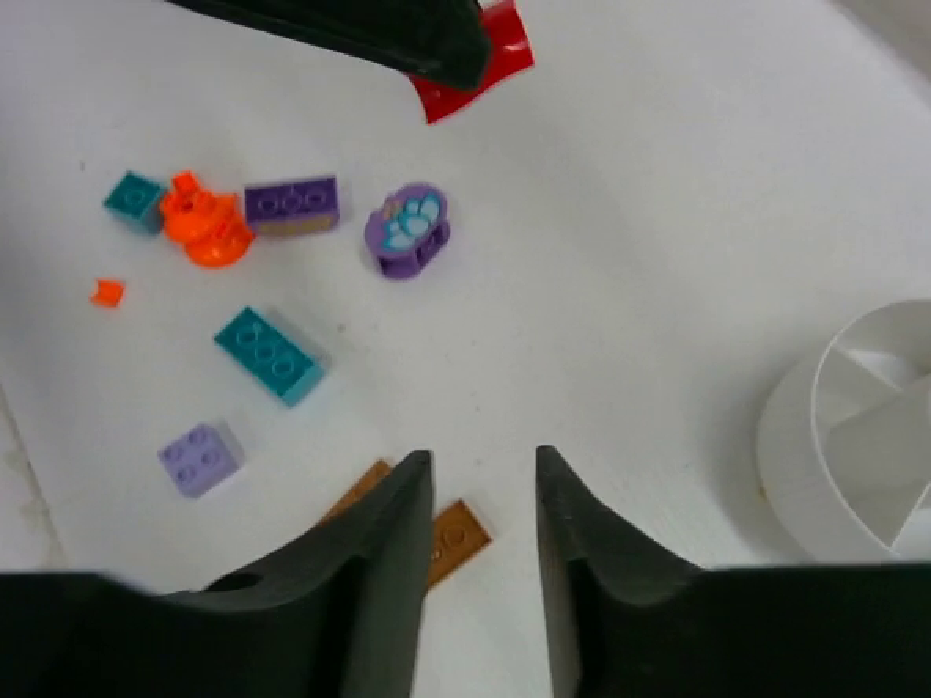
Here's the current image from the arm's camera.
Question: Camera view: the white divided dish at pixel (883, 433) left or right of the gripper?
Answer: Hmm, right.

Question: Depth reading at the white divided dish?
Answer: It's about 31.2 cm away.

